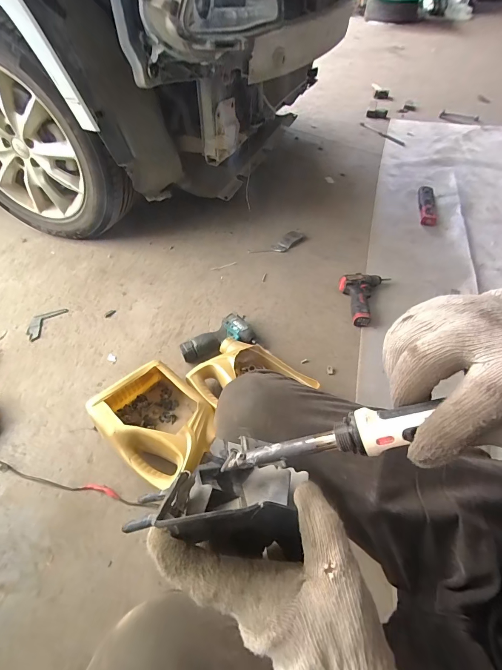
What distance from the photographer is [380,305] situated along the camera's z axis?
1.000 m

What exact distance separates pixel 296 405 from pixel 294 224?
115.0 centimetres

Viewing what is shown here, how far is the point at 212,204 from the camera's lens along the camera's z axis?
142.7cm

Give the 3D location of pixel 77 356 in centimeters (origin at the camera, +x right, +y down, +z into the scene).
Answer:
(-50.9, 6.4, 94.1)

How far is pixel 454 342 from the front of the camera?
0.190 m

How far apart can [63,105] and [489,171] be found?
75.77 inches

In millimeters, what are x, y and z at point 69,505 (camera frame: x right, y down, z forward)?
(-391, 365, 690)

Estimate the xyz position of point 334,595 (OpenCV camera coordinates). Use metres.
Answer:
(0.049, 0.152, 0.187)

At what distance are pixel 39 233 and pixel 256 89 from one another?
101.4 centimetres

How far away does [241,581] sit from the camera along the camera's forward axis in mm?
188

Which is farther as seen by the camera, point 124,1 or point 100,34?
point 100,34

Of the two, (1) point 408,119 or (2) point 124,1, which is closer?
(2) point 124,1

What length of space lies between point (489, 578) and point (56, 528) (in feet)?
2.439

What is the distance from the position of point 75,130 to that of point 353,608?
1.242 meters

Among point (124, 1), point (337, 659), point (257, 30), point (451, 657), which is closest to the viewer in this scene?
point (337, 659)

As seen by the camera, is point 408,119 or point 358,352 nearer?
point 358,352

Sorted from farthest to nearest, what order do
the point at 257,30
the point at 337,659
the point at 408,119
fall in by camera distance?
1. the point at 408,119
2. the point at 257,30
3. the point at 337,659

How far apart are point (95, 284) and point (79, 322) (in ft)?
0.607

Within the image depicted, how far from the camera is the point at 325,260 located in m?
1.227

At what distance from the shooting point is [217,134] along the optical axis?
3.606 feet

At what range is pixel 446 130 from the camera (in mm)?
2009

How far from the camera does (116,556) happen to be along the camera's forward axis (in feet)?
2.077

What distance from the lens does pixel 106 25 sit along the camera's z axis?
0.909 meters
